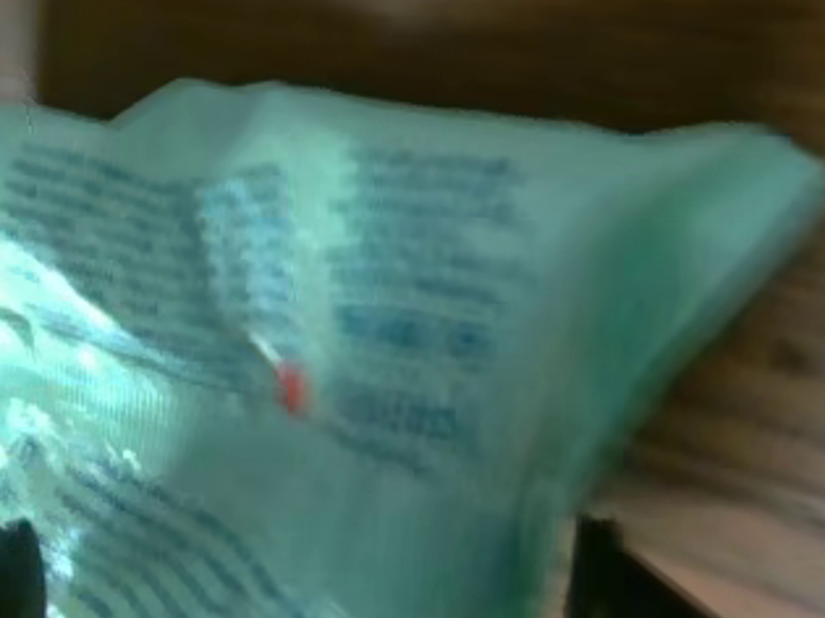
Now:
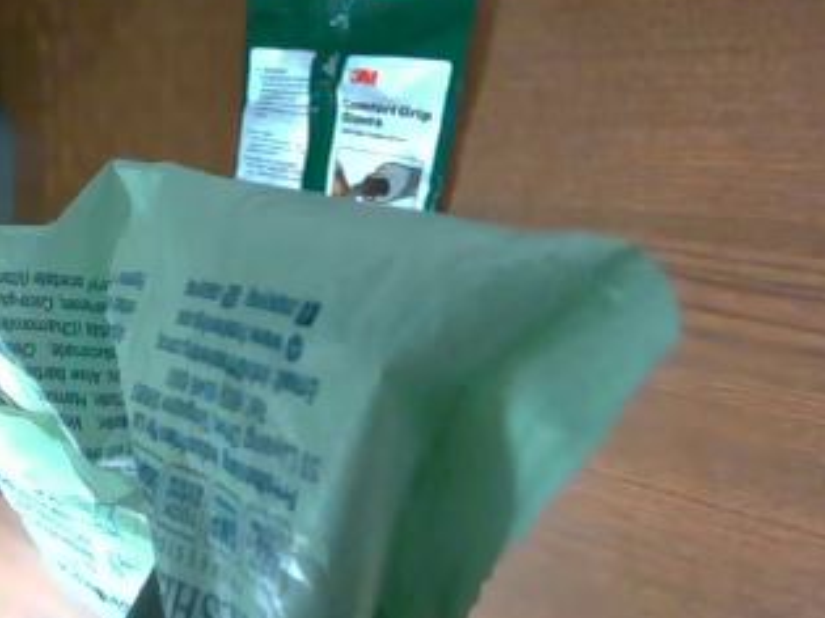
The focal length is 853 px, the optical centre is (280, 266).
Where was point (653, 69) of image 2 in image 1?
out of view
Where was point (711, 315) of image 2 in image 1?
hidden
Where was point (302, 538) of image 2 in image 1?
moved
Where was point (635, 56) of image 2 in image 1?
out of view
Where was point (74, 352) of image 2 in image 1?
moved
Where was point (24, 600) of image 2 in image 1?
out of view
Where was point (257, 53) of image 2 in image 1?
out of view
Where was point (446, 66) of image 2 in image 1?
out of view
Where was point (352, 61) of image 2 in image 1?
out of view
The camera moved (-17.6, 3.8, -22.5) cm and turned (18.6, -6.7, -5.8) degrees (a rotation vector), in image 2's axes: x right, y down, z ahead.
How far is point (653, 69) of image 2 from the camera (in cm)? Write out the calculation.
Match in image 1: out of view, so can't triangulate
Depth ≈ 35.5 cm
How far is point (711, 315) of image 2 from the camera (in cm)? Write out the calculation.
Match in image 1: hidden, so can't triangulate
Depth ≈ 34.4 cm
